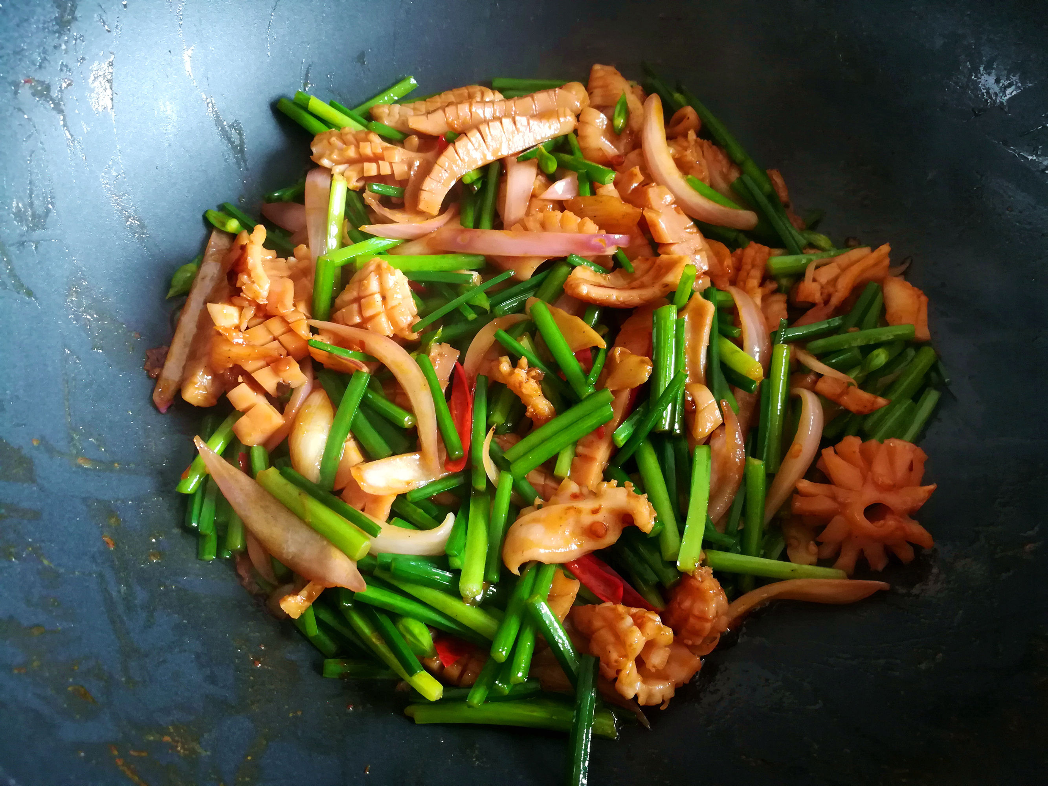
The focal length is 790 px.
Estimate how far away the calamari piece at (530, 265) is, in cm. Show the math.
Opposite edges: (501, 269), (587, 217)
True span ≈ 3.7 cm
Span in the image = √((587 − 501)² + (269 − 217)²) = 100 px
Depth = focal length × true span / span in the image = 790 × 3.7 / 100 = 29.2 cm
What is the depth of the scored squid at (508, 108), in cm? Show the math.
Opposite edges: (409, 128), (587, 95)
True span ≈ 7.2 cm
Span in the image = √((587 − 409)² + (128 − 95)²) = 181 px
Depth = focal length × true span / span in the image = 790 × 7.2 / 181 = 31.4 cm
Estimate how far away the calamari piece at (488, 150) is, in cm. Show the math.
Opposite edges: (416, 208), (573, 112)
True span ≈ 7.0 cm
Span in the image = √((573 − 416)² + (208 − 112)²) = 184 px
Depth = focal length × true span / span in the image = 790 × 7.0 / 184 = 30.1 cm
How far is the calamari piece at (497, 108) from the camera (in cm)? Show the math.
Opposite edges: (410, 128), (587, 96)
True span ≈ 7.1 cm
Span in the image = √((587 − 410)² + (128 − 96)²) = 180 px
Depth = focal length × true span / span in the image = 790 × 7.1 / 180 = 31.2 cm
